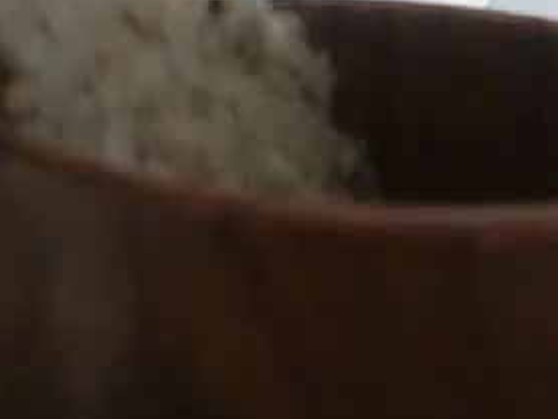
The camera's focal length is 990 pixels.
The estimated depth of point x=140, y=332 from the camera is 6.6 cm.
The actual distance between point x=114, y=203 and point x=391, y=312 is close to 1.9 cm.
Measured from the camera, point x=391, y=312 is 6.3 cm away.
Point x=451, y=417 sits 6.4 cm from the camera.
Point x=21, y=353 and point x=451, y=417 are 3.0 cm apart.
